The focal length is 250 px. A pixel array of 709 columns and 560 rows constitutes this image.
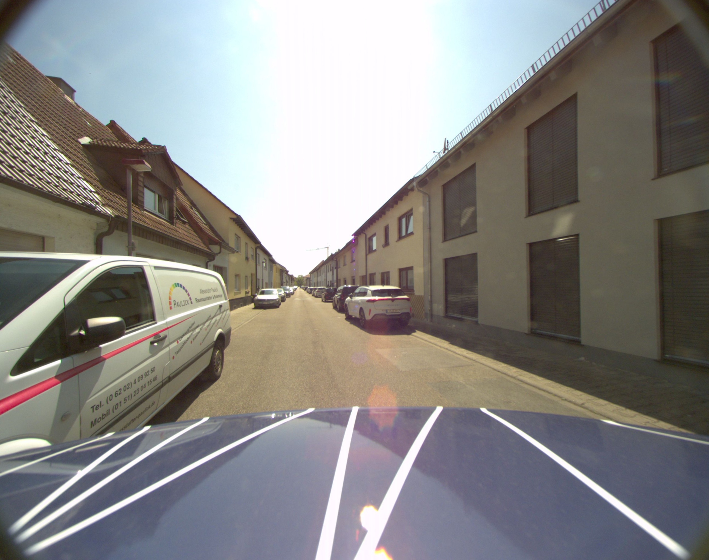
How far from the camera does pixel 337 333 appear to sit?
8894 mm

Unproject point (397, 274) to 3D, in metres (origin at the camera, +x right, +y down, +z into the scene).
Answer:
(2.37, -0.48, 14.03)

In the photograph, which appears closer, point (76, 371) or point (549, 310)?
point (76, 371)

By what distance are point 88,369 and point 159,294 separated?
1.22 m

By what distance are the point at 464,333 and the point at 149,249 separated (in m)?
10.3

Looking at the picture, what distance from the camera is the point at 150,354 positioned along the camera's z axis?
2376 mm

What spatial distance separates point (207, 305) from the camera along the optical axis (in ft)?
13.3

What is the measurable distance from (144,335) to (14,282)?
893mm

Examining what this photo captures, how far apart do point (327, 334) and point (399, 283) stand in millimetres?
6593

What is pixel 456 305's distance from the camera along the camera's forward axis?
899 centimetres

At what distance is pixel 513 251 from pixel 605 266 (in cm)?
204

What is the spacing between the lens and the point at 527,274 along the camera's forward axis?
6079 mm

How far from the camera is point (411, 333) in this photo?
869 centimetres

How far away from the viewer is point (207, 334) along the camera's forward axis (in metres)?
3.76

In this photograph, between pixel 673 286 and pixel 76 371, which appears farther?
pixel 673 286

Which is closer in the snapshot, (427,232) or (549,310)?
(549,310)

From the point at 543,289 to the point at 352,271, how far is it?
67.9 feet

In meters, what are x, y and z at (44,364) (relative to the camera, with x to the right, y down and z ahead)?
(-1.80, 0.47, 1.44)

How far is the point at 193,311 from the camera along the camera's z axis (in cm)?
348

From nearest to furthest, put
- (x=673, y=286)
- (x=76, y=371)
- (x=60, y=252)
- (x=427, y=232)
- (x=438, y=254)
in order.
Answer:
1. (x=76, y=371)
2. (x=673, y=286)
3. (x=60, y=252)
4. (x=438, y=254)
5. (x=427, y=232)

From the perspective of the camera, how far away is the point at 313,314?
1457 centimetres

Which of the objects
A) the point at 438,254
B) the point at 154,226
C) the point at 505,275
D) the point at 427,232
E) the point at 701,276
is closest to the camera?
the point at 701,276

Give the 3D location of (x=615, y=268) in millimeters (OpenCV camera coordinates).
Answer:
(4590, -255, 4404)
